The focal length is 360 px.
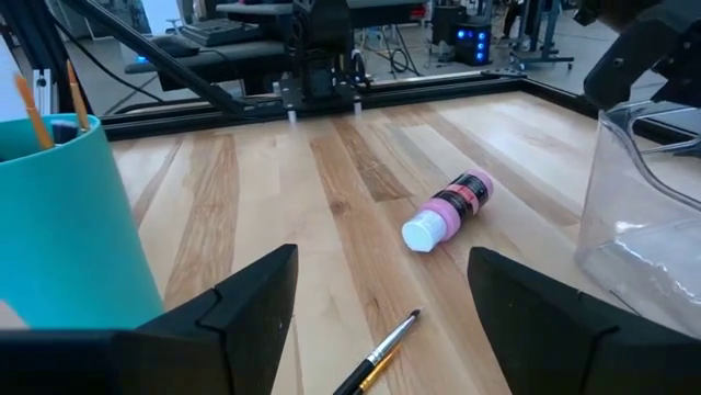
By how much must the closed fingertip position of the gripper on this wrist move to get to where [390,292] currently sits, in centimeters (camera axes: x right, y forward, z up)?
(1.7, 13.5, -4.5)

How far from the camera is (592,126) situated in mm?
483

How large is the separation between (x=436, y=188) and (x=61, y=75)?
1.695ft

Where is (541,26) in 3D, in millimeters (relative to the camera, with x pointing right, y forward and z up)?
(2264, 4189, 2038)

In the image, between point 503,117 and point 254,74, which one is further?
point 254,74

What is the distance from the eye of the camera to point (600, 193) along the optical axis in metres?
0.227

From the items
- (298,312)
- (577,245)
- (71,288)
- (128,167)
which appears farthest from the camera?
(128,167)

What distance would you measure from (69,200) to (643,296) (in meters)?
0.329

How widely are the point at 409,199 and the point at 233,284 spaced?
0.282 meters

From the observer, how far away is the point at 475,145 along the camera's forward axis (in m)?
0.449

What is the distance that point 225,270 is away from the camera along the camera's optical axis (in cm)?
27.2

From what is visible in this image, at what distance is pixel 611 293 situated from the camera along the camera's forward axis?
0.232 metres

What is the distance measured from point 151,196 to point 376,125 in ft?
1.020

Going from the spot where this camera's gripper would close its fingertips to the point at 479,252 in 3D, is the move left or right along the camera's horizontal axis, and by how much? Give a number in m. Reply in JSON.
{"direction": "right", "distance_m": 0.026}

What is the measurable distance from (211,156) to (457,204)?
0.328 m

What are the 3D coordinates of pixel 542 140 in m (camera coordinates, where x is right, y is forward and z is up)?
(0.243, 0.448, 0.073)

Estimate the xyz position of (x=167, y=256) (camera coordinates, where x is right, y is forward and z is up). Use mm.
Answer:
(-150, 290, -47)

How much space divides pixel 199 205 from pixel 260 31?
705mm

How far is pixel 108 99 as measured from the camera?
3.815 metres

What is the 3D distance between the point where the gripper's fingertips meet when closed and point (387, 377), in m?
0.113

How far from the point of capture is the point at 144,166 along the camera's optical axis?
1.470 ft

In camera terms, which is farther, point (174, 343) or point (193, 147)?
point (193, 147)

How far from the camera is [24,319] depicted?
0.180m

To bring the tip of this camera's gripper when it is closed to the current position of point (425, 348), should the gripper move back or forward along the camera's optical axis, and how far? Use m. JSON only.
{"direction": "forward", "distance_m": 0.095}

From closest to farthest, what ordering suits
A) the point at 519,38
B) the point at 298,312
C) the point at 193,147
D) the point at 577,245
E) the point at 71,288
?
the point at 71,288 → the point at 298,312 → the point at 577,245 → the point at 193,147 → the point at 519,38

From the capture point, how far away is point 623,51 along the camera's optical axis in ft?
0.579
